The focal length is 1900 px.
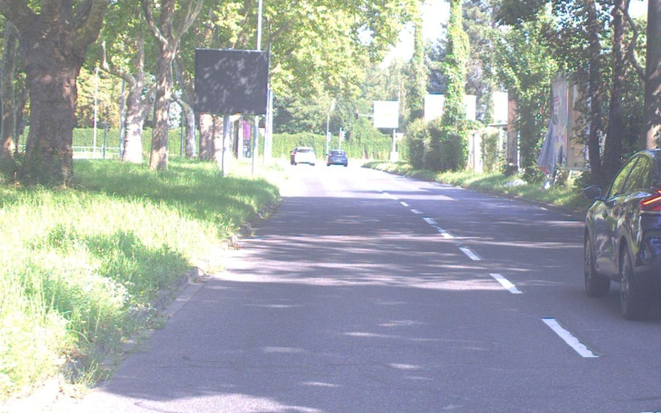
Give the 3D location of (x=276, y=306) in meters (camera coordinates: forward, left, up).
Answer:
(18.40, 0.52, -0.95)

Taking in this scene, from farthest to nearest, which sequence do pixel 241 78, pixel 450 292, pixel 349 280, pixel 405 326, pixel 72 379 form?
pixel 241 78, pixel 349 280, pixel 450 292, pixel 405 326, pixel 72 379

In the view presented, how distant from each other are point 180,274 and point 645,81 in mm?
25376

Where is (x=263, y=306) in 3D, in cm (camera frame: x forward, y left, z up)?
(1834, 64, -95)

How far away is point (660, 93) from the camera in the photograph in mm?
44518

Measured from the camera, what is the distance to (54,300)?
13.2m

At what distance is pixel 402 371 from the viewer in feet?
43.5

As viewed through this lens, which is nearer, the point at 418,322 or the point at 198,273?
the point at 418,322

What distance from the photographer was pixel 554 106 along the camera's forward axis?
194 feet

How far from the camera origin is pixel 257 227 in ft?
103

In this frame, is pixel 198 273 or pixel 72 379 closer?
pixel 72 379

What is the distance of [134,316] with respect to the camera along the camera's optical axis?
1443 centimetres

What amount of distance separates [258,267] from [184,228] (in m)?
1.04

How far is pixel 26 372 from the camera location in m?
10.8

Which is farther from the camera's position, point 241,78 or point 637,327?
point 241,78

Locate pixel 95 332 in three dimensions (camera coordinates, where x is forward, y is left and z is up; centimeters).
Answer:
(1304, 160, -85)

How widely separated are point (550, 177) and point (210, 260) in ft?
122

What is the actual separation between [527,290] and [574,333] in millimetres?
4300

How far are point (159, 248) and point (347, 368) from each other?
22.5 ft

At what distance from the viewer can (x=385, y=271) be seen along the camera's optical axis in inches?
900

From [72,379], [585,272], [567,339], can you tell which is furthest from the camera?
[585,272]

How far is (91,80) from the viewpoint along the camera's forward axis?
119 feet

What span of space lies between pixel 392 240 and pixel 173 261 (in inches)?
416
